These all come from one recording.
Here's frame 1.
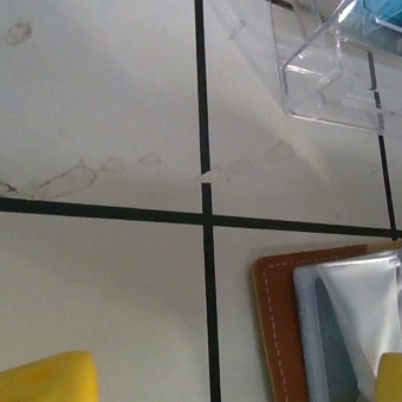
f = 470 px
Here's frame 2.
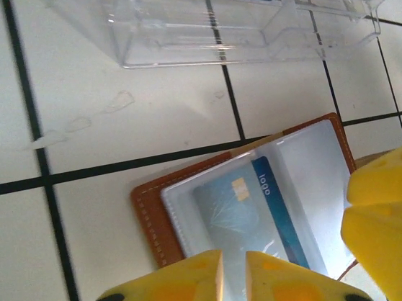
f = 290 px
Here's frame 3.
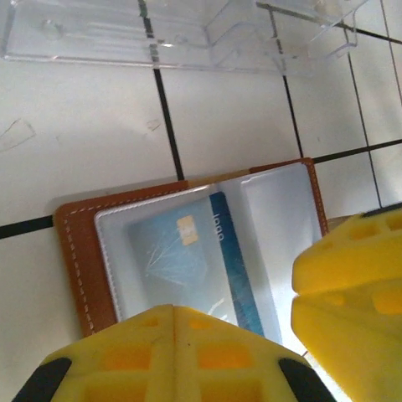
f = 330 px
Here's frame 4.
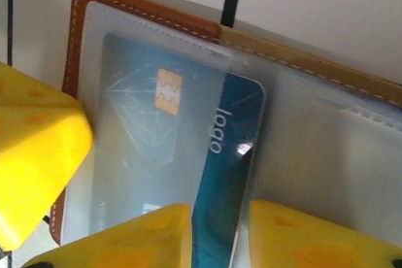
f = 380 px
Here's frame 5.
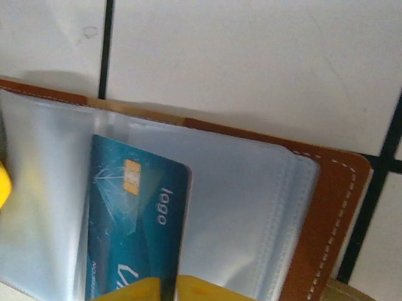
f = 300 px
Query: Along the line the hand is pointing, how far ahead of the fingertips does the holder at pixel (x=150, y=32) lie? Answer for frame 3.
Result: 9.2 centimetres.
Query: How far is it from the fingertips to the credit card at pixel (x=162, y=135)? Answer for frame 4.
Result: 2.7 centimetres.
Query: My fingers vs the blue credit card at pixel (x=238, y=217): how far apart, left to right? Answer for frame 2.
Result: 0.3 centimetres right.
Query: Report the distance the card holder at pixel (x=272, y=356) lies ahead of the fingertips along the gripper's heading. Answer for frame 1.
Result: 5.1 centimetres.
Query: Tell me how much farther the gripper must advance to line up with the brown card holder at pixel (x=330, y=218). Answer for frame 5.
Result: 0.7 centimetres.
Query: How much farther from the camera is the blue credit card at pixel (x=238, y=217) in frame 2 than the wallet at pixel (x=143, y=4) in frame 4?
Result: 3.7 centimetres.
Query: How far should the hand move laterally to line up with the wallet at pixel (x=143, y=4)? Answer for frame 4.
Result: 2.1 centimetres left.
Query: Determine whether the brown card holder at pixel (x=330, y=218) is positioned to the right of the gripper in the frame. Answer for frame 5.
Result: Yes.
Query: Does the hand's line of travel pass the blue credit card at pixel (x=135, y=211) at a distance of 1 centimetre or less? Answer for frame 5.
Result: No.
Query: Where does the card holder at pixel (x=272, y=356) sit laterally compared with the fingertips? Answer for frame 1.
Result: 1.3 centimetres right.
